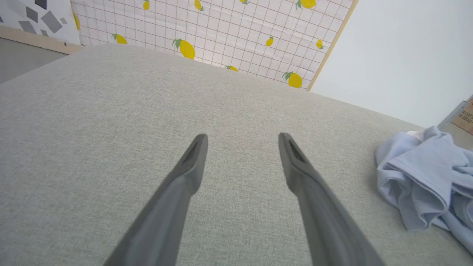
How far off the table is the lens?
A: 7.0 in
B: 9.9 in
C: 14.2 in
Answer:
A
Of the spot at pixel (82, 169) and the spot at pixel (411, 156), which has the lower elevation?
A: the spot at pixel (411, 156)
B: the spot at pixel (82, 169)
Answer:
B
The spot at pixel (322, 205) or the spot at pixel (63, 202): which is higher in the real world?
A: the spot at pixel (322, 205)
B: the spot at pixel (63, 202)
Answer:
A
